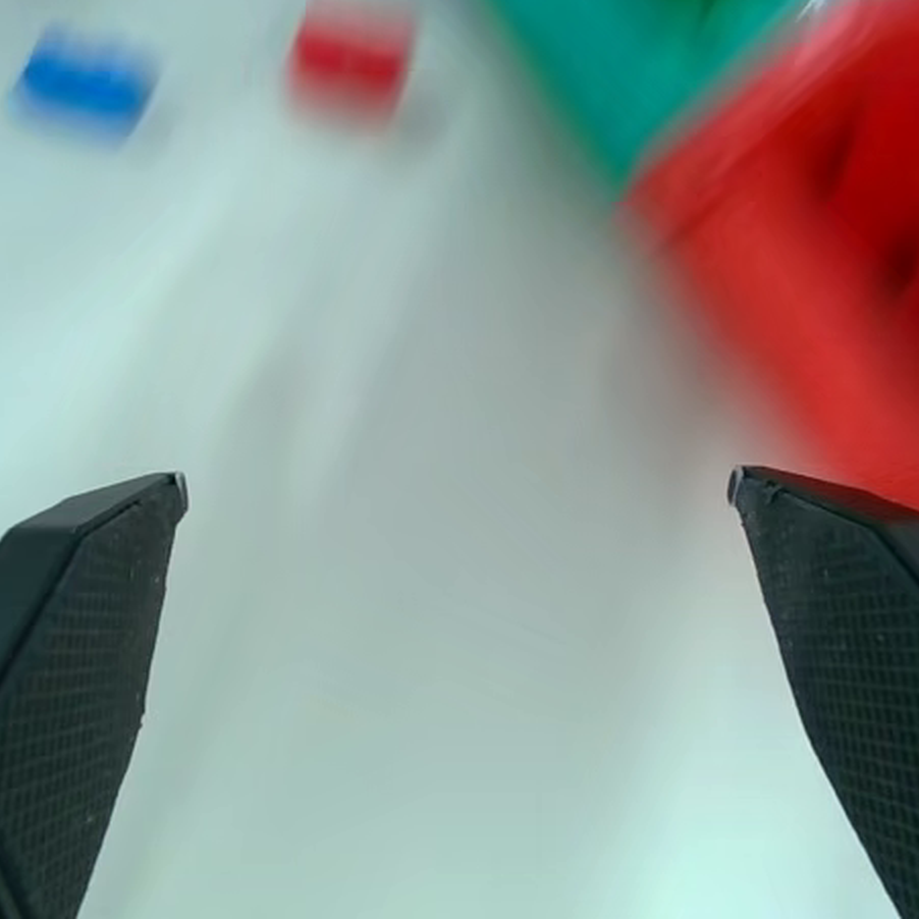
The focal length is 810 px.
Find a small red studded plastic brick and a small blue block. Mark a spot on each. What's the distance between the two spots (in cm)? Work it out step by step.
Small red studded plastic brick: at (351, 53), depth ≈ 23.2 cm
Small blue block: at (94, 82), depth ≈ 22.0 cm
Difference in the image plane ≈ 7.1 cm
Depth difference = 23.2 − 22.0 = 1.2 cm
Distance = √(difference in the image plane² + depth difference²) = √(7.1² + 1.2²) = 7.2 cm
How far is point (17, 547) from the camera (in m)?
0.072
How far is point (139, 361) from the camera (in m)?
0.195
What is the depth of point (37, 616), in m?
0.064
